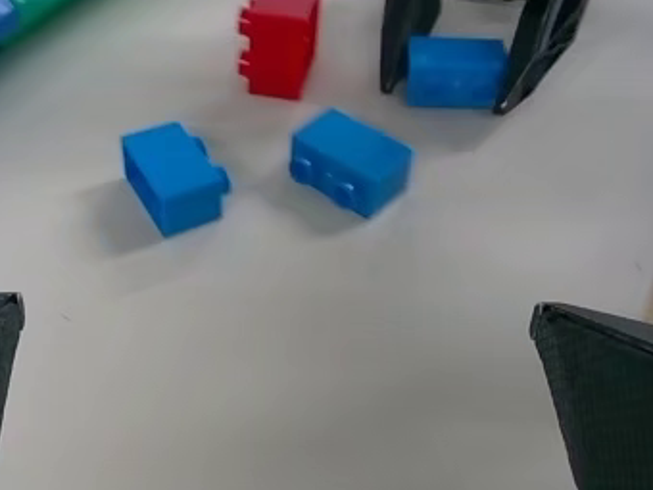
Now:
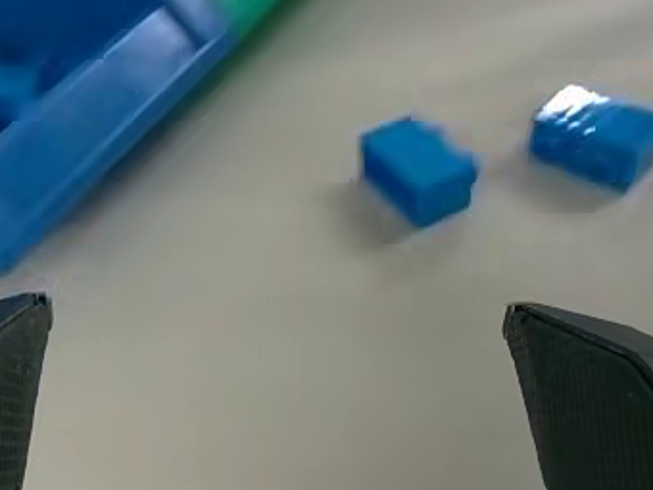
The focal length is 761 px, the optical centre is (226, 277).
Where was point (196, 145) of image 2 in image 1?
out of view
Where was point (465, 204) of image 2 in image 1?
[216, 216]
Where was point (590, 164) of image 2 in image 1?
[337, 188]
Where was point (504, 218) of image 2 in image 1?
[252, 233]
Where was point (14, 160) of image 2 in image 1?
out of view
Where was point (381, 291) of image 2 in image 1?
[110, 297]
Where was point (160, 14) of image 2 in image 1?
out of view
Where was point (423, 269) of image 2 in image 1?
[156, 279]
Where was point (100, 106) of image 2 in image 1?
out of view
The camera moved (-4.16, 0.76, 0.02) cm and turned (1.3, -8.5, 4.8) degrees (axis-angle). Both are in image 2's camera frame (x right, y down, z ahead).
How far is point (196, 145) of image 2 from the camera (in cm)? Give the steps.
Same point in image 1: out of view, so can't triangulate
Depth ~ 26.7 cm
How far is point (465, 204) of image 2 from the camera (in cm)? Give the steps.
Same point in image 1: (216, 216)
Lens distortion: small
With the camera's turn undone = (216, 216) rotated by (-1.3, 8.5, -4.8) degrees = (325, 229)
Disparity in x = 325 - 465 = -140 px
Pixels from centre = 325 - 226 = 99 px
Depth = (focal length * move right - pixels from centre * move ahead) / disparity = (761 * (-4.16) - 99 * 0.02) / (-140) = (-3165.76 - 1.98) / (-140) = -3167.74 / (-140) = 22.6 cm
